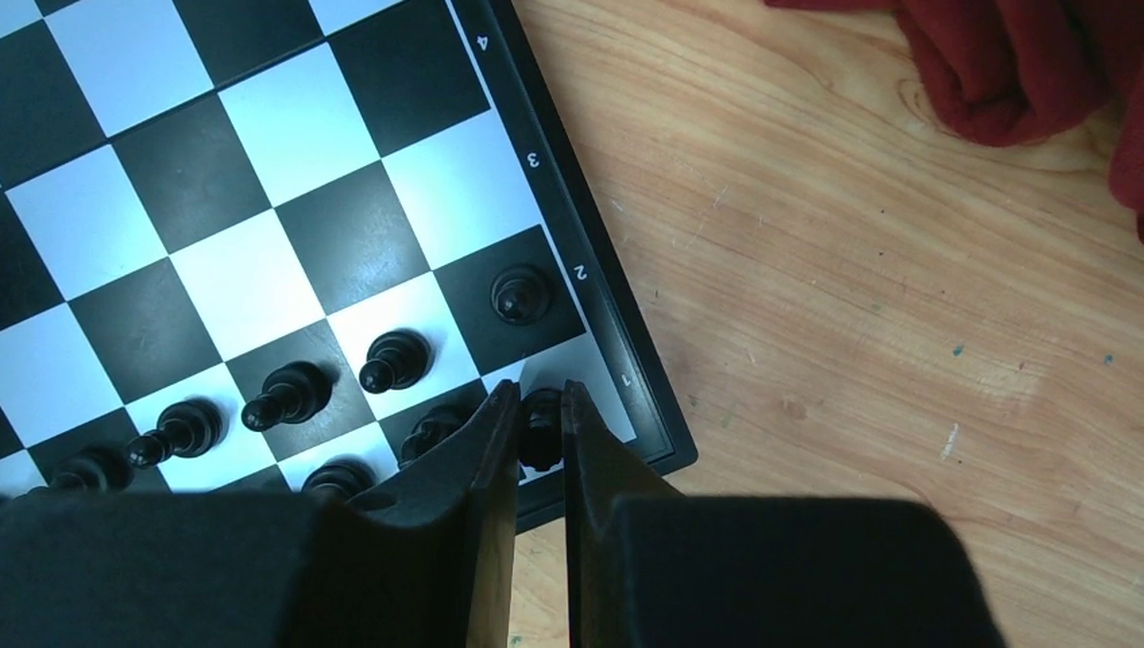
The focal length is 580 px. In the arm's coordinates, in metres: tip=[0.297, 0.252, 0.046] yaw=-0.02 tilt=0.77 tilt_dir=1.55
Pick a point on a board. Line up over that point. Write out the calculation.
Board: at (283, 182)
Where the gripper would land: (545, 389)
Gap right in the image ≈ -0.067 m
Gap up in the image ≈ 0.055 m
Image right, in the arm's axes = (cos(yaw), sin(yaw)) = (cos(-0.02), sin(-0.02)) = (1.000, -0.020)
Image up, in the arm's axes = (-sin(yaw), cos(yaw)) = (0.020, 1.000)
Move = gap right × image right + gap up × image up = -0.067 × (1.000, -0.020) + 0.055 × (0.020, 1.000) = (-0.066, 0.056) m
New position = tip + move = (0.297, 0.252) + (-0.066, 0.056) = (0.231, 0.308) m
Length of the move = √((-0.066)² + 0.056²) = 0.087 m
Lined up to begin with (within 0.02 m)? 0.087 ≥ 0.02, so no
